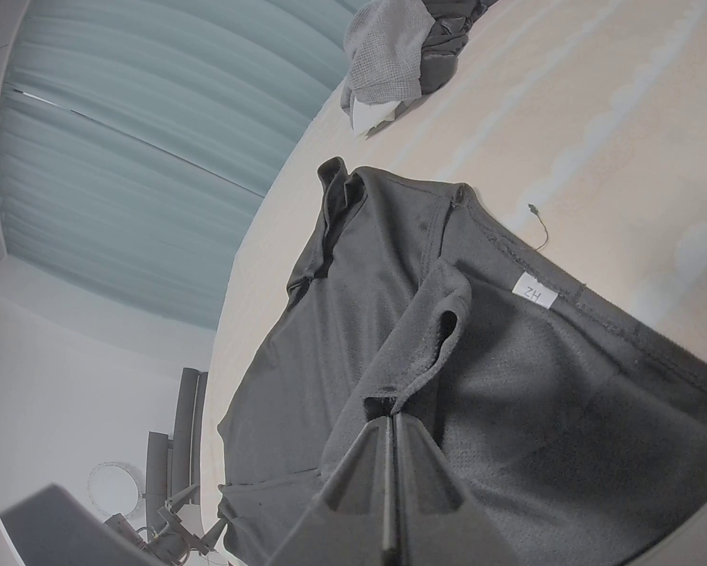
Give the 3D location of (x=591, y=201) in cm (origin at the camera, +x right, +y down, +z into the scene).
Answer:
(10.8, -3.9, 7.8)

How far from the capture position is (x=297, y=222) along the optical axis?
18.09 inches

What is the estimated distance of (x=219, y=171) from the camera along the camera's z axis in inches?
54.86

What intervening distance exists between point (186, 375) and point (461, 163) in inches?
101.53

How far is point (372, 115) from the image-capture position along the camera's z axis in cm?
26.9

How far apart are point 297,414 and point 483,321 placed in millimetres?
200

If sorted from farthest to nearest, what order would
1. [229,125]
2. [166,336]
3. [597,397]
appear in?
[166,336], [229,125], [597,397]

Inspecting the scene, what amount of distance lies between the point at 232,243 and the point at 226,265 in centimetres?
22.6

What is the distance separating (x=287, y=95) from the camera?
1.163 m

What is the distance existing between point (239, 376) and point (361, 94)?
0.538 metres

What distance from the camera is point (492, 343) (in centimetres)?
9.4

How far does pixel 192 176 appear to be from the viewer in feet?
4.489

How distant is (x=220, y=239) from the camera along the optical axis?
1725mm

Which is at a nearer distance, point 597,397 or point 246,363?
point 597,397

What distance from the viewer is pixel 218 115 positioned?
116.3cm

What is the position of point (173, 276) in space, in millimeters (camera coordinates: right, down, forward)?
(-1527, -61, 1850)

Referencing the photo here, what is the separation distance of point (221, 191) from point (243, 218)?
244mm

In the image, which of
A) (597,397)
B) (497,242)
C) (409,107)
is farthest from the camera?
(409,107)

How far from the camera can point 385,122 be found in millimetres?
289

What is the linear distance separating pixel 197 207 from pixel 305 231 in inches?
61.74

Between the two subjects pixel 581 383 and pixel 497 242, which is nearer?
pixel 581 383

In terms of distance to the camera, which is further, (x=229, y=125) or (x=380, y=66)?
(x=229, y=125)

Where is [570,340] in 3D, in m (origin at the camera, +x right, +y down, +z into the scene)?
(0.081, 0.022, 0.069)
